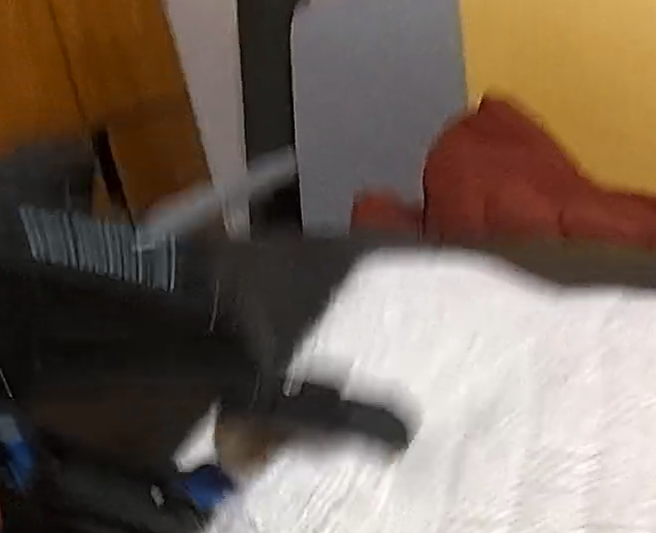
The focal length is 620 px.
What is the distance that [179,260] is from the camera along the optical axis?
0.131 metres

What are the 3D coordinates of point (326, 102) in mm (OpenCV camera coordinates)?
(3, -332, 1205)

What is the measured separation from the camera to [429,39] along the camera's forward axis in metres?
1.070

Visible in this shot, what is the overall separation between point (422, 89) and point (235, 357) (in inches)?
40.30

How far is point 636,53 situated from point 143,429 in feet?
3.082

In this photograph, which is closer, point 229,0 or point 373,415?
point 373,415

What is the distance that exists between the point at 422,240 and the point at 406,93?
24.14 inches

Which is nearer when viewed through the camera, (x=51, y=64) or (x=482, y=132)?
(x=482, y=132)

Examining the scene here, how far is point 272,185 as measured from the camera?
1201 mm

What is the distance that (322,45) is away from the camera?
1.202m

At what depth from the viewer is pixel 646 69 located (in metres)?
0.869

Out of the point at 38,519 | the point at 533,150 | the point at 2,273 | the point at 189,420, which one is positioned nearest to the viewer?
the point at 2,273

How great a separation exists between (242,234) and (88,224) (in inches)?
22.10

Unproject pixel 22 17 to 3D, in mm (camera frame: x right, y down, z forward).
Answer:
(-657, -625, 1218)

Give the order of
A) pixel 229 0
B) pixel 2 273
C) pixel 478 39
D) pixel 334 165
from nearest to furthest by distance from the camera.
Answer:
pixel 2 273, pixel 478 39, pixel 334 165, pixel 229 0

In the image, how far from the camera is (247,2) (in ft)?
4.427

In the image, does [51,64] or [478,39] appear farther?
[51,64]

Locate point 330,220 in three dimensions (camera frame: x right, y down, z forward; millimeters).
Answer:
(7, -94, 1234)

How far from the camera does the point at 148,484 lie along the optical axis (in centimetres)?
17.4

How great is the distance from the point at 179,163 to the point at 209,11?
43.9cm

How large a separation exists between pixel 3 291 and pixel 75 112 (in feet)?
4.562

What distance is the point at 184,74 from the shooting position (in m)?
1.671

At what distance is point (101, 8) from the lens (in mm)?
1412
